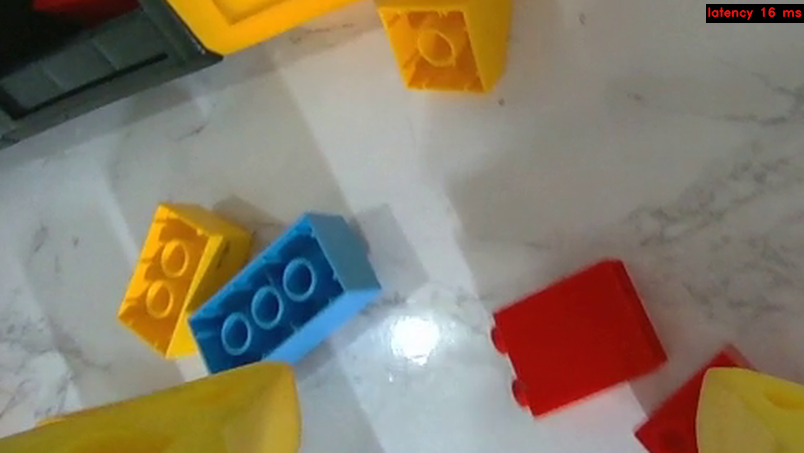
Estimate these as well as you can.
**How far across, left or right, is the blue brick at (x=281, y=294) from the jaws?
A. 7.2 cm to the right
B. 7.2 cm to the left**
B

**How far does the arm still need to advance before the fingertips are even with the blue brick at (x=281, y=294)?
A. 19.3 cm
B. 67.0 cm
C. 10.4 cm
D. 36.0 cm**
C

